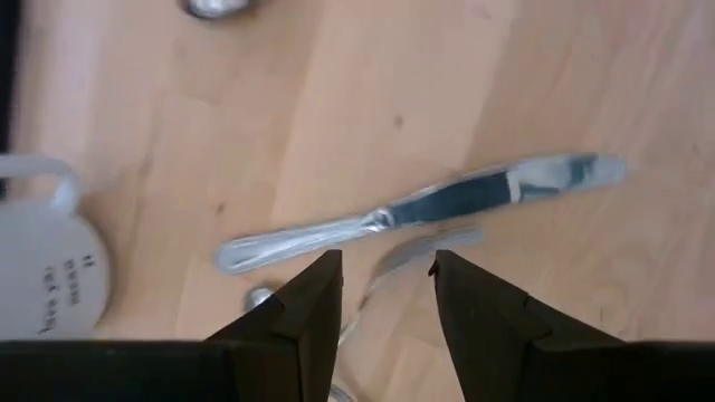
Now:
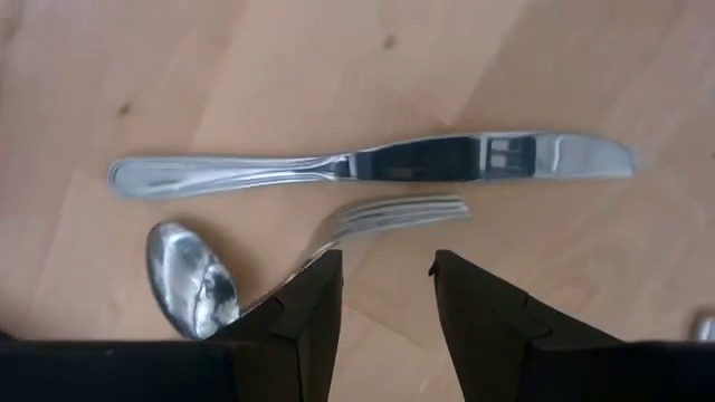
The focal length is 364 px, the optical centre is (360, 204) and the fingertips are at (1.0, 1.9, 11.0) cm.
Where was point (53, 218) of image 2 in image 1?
[177, 297]
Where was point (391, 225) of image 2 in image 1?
[424, 257]
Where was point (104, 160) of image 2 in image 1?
[209, 247]
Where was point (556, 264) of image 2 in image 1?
[583, 269]
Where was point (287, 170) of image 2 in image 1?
[341, 230]
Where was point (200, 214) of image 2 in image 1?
[281, 277]
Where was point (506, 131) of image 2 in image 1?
[508, 164]
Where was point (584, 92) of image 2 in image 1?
[564, 121]
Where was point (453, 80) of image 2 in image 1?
[454, 136]
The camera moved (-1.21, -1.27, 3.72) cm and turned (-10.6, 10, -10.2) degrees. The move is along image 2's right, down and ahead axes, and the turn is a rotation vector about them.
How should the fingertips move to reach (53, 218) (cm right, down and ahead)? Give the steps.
Same point in image 1: (177, 297)
Lens distortion: small
Without the rotation = (177, 297) rotated by (10.6, -10, 10.2) degrees = (85, 192)
Parallax in x = 85 - 53 = 32 px
Pixels from centre = 85 - 360 = -275 px
Depth = (focal length * move right - pixels from centre * move ahead) / parallax = (364 * (-1.21) - (-275) * 3.72) / 32 = (-440.44 - (-1023)) / 32 = 582.56 / 32 = 18.2 cm
Right of the camera ~ -15.6 cm
Down from the camera ~ 0.7 cm
Offset = (right, down, depth) - fingertips = (-15.6, 0.7, 18.2) - (1.0, 1.9, 11.0) = (-16.6, -1.2, 7.2) cm
Between the fingers? no
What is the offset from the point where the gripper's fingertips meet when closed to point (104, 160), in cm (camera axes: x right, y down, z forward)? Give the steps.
Same point in image 1: (209, 247)
Lens distortion: small, but the parallax is too slight for a reliable depth
Depth ~ 16.3 cm
Right of the camera = (x - centre x) * depth / focal length = (104 - 360) * 16.3 / 364 = -11.5 cm
Down from the camera = (y - centre y) * depth / focal length = (160 - 204) * 16.3 / 364 = -2.0 cm
Offset = (right, down, depth) - fingertips = (-11.5, -2.0, 16.3) - (1.0, 1.9, 11.0) = (-12.5, -3.9, 5.3) cm
Between the fingers? no
